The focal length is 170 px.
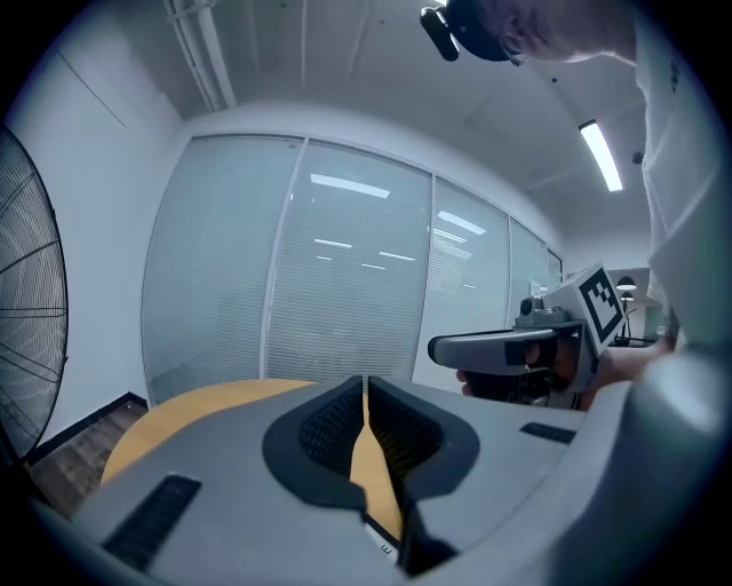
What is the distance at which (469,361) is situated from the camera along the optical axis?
0.362 ft

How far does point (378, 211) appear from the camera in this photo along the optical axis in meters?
1.216

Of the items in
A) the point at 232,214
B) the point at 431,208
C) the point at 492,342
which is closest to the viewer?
the point at 492,342

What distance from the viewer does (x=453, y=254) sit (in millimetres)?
1371

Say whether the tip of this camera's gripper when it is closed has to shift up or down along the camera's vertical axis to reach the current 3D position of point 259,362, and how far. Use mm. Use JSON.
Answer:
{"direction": "down", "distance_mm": 411}

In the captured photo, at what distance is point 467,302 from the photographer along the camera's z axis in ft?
4.617

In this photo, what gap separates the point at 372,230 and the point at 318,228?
0.380 metres

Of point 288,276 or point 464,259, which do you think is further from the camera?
point 464,259

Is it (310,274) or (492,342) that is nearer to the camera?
(492,342)

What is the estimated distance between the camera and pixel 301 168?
107.6 cm

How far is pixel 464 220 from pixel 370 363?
4.927ft

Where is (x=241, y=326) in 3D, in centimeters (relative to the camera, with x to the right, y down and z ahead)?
(-80.0, 22.1, 99.5)

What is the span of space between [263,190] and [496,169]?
2526mm

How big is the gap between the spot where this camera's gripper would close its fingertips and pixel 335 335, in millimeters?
1083

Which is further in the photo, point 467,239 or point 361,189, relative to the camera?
point 467,239

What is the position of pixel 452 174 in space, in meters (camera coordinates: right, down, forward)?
(0.860, -1.152, 1.376)

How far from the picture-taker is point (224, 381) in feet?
3.125

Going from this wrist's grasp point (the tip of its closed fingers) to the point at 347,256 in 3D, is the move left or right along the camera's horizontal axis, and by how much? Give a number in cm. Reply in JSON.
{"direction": "left", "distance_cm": 12.0}

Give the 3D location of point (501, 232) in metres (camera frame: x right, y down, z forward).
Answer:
(1.493, -0.655, 1.528)

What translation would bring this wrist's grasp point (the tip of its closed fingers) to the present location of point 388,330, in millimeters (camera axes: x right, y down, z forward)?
(172, 216, 1125)

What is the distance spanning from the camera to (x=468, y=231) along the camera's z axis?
1414 millimetres

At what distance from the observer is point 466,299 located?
4.606 feet

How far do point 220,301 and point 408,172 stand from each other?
5.765 ft

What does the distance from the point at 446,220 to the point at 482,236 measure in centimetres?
45.3

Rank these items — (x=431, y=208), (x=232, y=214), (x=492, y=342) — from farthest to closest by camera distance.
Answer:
1. (x=431, y=208)
2. (x=232, y=214)
3. (x=492, y=342)

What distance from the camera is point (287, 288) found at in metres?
1.075

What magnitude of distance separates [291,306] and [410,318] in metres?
0.853
